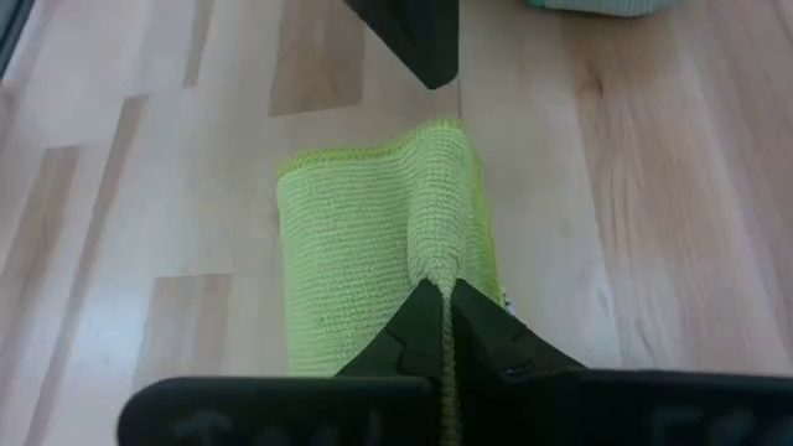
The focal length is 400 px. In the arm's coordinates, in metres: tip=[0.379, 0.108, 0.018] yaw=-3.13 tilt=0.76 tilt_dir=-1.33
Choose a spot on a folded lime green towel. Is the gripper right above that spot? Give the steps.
Folded lime green towel: at (371, 248)
Where the gripper would land: (448, 312)
Error right in the picture: about -0.021 m
Error up in the picture: about 0.017 m
Picture right, in the arm's axes = (cos(yaw), sin(yaw)) = (cos(-3.13), sin(-3.13)) = (-1.000, -0.012)
Picture up, in the arm's axes = (-sin(yaw), cos(yaw)) = (0.012, -1.000)
Move = error right * picture right + error up * picture up = -0.021 * (-1.000, -0.012) + 0.017 * (0.012, -1.000) = (0.021, -0.017) m
Target = tip + move = (0.379, 0.108) + (0.021, -0.017) = (0.400, 0.091) m
Distance to move = sqrt(0.021^2 + (-0.017)^2) = 0.027 m
Lined up (within 0.02 m)? 0.027 >= 0.02, so no
